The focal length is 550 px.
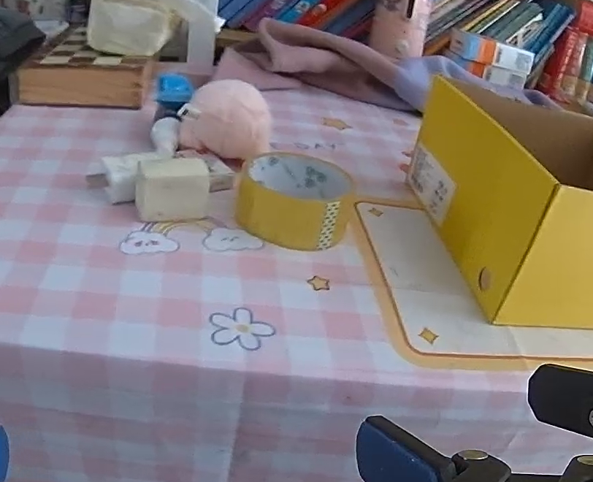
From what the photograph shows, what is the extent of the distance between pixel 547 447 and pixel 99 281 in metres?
0.352

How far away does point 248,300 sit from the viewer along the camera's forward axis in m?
0.354

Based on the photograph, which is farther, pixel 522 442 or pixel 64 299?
pixel 522 442

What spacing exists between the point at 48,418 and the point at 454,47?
2.684 feet

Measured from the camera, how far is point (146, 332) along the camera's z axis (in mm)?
310

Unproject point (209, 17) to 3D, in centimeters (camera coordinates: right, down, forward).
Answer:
(-9.0, -26.0, 58.9)

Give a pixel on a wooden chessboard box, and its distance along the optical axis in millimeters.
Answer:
(87, 75), 564 millimeters

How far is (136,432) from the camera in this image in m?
0.321

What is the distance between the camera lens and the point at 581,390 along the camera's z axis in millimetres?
146

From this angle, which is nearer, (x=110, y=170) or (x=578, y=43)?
(x=110, y=170)

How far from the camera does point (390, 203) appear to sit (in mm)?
511

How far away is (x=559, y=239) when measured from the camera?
0.346 metres

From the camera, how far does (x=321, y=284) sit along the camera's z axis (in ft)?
1.262

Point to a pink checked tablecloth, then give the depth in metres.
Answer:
(69, 298), 0.320 metres

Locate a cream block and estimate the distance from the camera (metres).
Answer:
(172,188), 0.399 metres

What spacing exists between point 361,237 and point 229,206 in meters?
0.111

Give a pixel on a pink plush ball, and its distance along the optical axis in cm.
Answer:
(234, 115), 46.8 cm

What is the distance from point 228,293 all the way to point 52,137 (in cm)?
28.5

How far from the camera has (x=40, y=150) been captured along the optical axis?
0.477 metres

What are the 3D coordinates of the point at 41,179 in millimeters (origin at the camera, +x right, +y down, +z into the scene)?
(-218, -57, 434)
